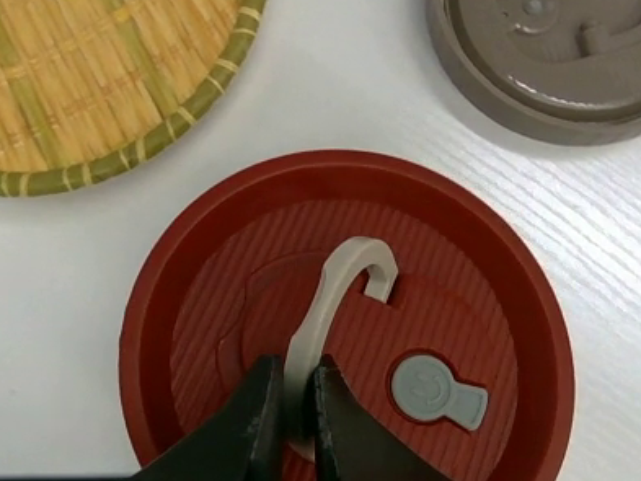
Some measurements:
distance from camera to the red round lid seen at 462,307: 16 cm
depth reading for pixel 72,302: 24 cm
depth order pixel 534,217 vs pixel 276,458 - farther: pixel 534,217
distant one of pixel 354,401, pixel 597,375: pixel 597,375
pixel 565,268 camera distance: 24 cm
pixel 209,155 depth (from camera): 25 cm
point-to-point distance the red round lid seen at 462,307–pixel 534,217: 9 cm
